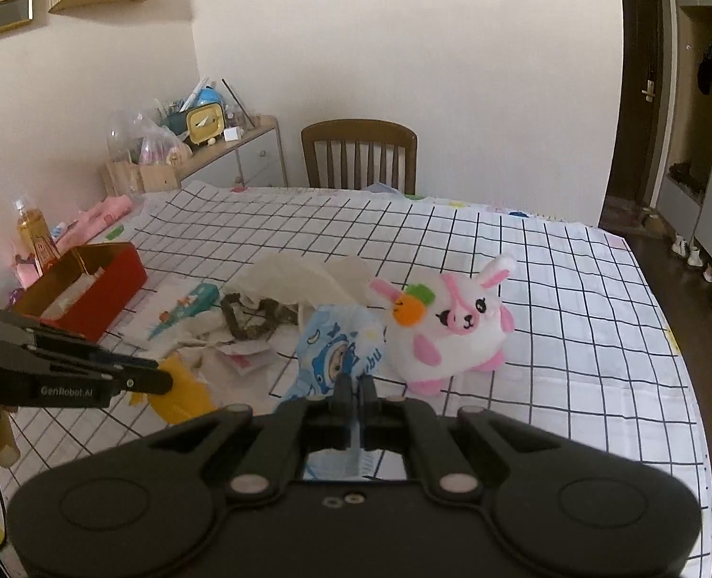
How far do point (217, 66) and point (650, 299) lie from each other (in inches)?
61.45

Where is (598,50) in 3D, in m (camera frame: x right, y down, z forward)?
(0.806, -0.804, 0.766)

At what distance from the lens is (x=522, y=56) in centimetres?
88.5

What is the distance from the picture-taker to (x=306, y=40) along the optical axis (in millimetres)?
1043

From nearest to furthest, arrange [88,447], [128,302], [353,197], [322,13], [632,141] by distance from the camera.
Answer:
[88,447] < [128,302] < [353,197] < [322,13] < [632,141]

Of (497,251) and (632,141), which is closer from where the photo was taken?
(497,251)

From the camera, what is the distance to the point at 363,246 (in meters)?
0.500

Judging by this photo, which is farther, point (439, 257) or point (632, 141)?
point (632, 141)

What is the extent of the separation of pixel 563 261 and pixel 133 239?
748 millimetres

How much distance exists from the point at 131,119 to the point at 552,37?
1.347 meters

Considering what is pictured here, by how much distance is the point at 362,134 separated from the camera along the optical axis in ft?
3.700

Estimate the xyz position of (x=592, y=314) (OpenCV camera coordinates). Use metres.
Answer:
(0.280, 0.028, 0.352)

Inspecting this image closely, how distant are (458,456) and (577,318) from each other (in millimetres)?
369

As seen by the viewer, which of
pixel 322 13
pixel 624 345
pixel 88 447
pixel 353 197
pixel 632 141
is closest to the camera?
pixel 88 447

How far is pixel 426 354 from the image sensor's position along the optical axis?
0.853ft

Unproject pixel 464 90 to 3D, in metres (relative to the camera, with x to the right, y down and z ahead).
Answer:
(0.364, -0.672, 1.024)

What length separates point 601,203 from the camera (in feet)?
3.577

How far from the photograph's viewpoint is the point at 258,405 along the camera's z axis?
296 mm

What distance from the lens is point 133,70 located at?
2.864ft

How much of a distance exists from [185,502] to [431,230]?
514 mm

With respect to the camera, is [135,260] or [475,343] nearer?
[475,343]

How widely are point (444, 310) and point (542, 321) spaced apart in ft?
0.542

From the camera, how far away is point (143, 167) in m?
0.813
